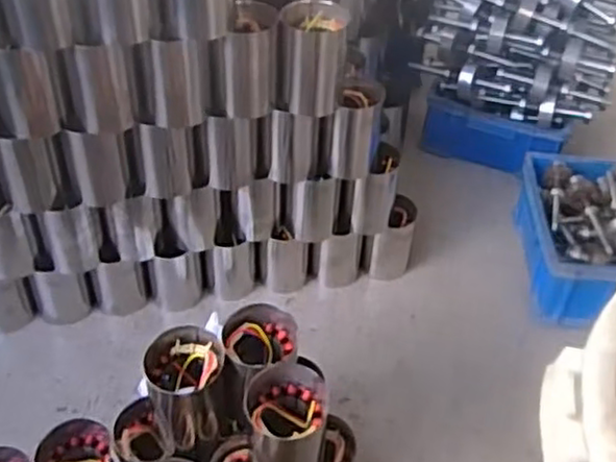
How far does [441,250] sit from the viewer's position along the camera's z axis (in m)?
1.293

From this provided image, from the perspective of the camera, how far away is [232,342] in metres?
0.875

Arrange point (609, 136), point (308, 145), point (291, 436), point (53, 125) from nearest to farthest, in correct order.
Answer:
point (291, 436), point (53, 125), point (308, 145), point (609, 136)

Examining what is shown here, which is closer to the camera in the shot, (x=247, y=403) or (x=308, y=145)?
(x=247, y=403)

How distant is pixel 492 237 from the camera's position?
1312mm

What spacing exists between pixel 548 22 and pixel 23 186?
0.894 metres

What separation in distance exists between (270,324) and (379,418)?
30.8cm

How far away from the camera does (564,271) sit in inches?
43.33

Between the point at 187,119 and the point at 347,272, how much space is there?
0.422 m

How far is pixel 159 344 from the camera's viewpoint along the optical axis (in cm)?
84.3

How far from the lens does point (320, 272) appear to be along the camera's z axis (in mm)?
1214

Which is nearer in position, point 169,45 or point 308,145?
point 169,45

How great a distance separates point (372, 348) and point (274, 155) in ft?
1.161

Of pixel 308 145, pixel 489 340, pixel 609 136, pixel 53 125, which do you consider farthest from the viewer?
pixel 609 136

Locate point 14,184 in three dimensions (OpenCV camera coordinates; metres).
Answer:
(-0.397, -0.066, 0.949)

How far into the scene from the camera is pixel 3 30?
30.82 inches

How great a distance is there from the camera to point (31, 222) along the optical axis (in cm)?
100.1

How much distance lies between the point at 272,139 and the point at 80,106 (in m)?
0.264

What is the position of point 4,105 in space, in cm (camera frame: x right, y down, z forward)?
(-37.4, -15.6, 85.6)

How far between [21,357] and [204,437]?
400 mm

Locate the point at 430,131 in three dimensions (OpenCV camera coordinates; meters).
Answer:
(0.259, -0.211, 1.458)

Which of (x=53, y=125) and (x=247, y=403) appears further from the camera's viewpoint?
(x=53, y=125)

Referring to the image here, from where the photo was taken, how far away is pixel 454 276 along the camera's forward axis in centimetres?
124.6
